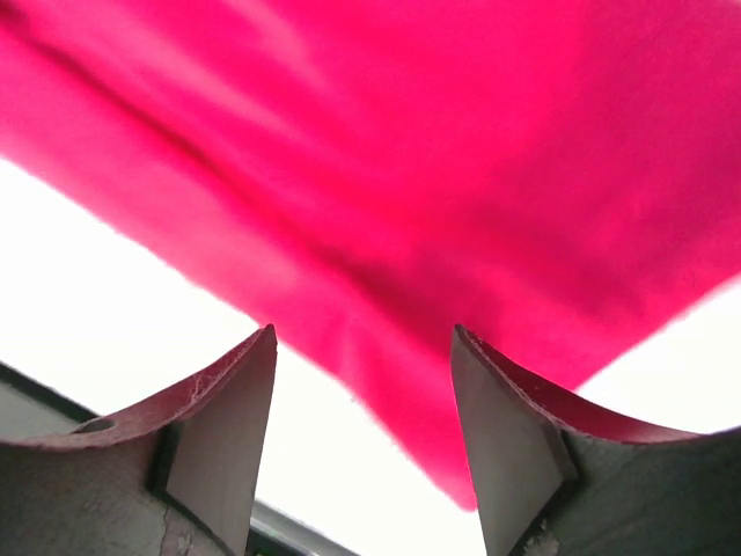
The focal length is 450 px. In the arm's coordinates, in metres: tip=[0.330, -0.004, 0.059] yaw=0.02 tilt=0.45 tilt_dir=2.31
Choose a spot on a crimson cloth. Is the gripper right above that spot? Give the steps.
Crimson cloth: at (379, 174)
Spot straight below the gripper: (386, 294)
Error right in the image ~ -0.004 m
Error up in the image ~ 0.045 m
Image right, in the arm's axes = (cos(yaw), sin(yaw)) = (cos(0.02), sin(0.02)) = (1.000, 0.020)
Image up, in the arm's axes = (-sin(yaw), cos(yaw)) = (-0.020, 1.000)
Move = error right * image right + error up * image up = -0.004 * (1.000, 0.020) + 0.045 * (-0.020, 1.000) = (-0.005, 0.045) m
New position = tip + move = (0.330, -0.004) + (-0.005, 0.045) = (0.325, 0.041) m
Distance to move = sqrt((-0.005)**2 + 0.045**2) = 0.045 m
Lined up (within 0.02 m)? 0.045 >= 0.02, so no
